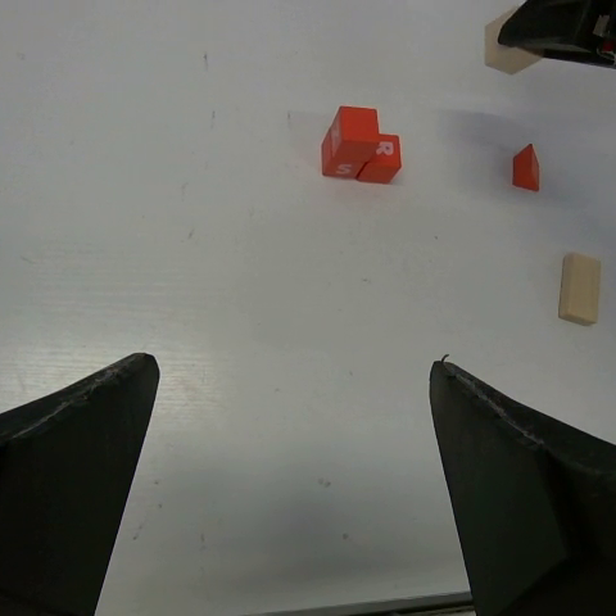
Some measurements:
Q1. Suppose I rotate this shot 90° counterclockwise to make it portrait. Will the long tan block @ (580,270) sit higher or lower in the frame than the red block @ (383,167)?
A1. higher

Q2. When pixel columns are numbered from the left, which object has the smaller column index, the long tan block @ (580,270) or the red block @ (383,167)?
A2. the red block

